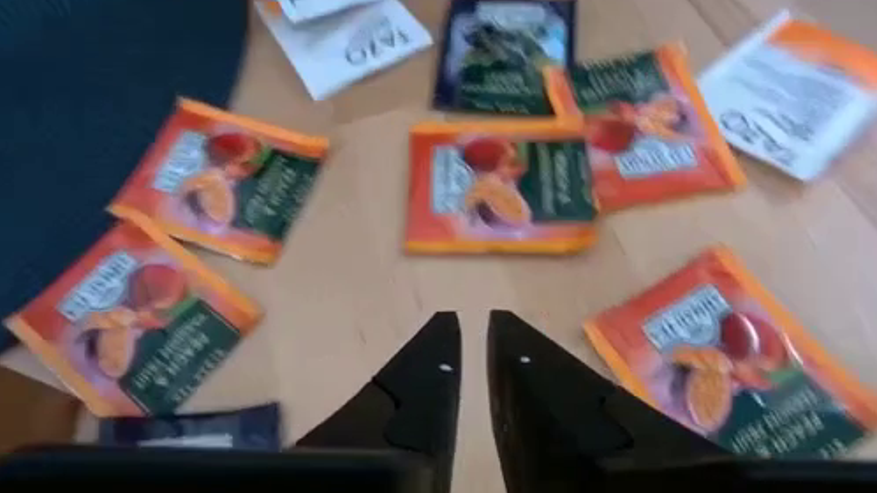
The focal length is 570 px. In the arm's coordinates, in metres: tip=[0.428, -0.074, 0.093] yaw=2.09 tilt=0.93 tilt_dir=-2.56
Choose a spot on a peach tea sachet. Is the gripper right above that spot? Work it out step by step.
Peach tea sachet: pixel (712, 354)
Going straight down, the gripper lands at: (468, 455)
Error right in the image ≈ 0.085 m
Error up in the image ≈ 0.030 m
Image right, in the arm's axes = (cos(yaw), sin(yaw)) = (cos(2.09), sin(2.09)) = (-0.496, 0.868)
Image up, in the arm's axes = (-sin(yaw), cos(yaw)) = (-0.868, -0.496)
Move = error right × image right + error up × image up = 0.085 × (-0.496, 0.868) + 0.030 × (-0.868, -0.496) = (-0.068, 0.059) m
Goal = tip + move = (0.428, -0.074) + (-0.068, 0.059) = (0.360, -0.015) m
Length of the move = √((-0.068)² + 0.059²) = 0.090 m
Lined up (within 0.02 m)? 0.090 ≥ 0.02, so no
